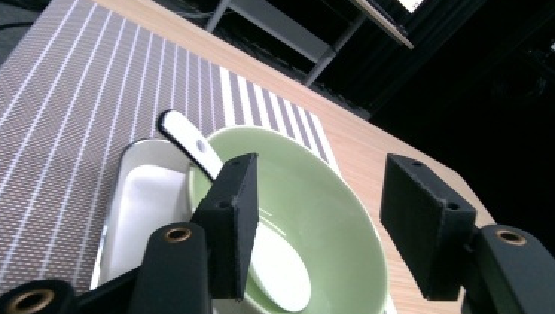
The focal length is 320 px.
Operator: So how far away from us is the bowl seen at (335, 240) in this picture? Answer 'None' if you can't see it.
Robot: roughly 210 mm
